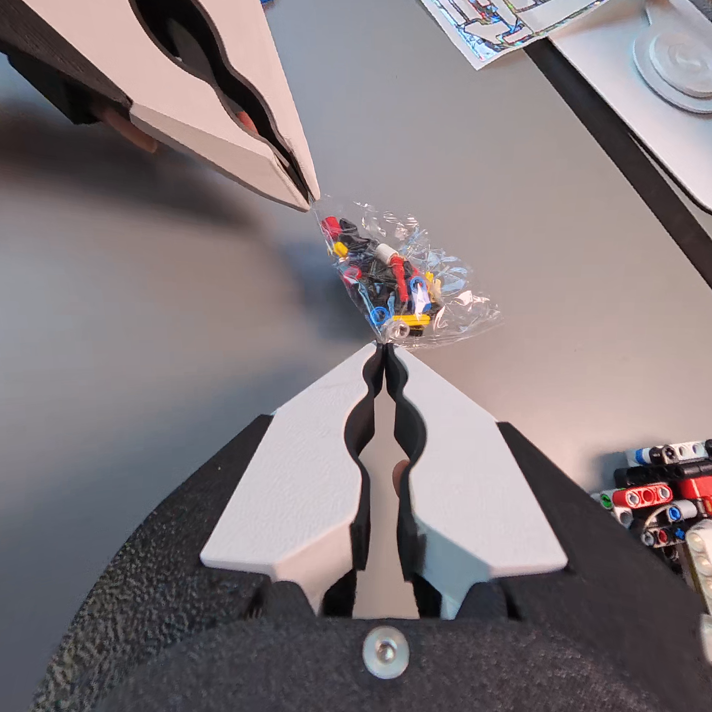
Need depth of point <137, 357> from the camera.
0.174 metres
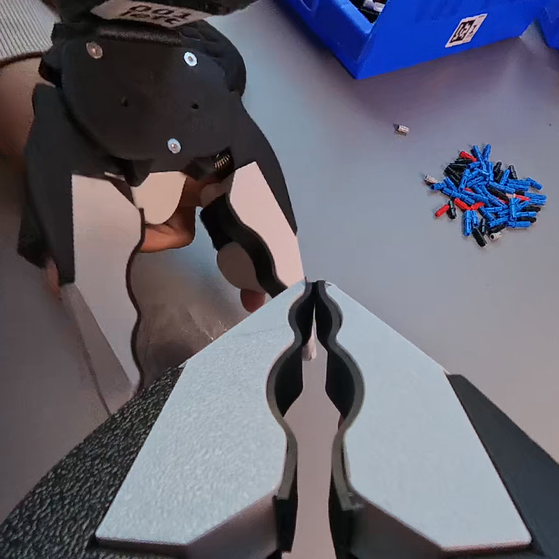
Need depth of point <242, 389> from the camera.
0.090 metres
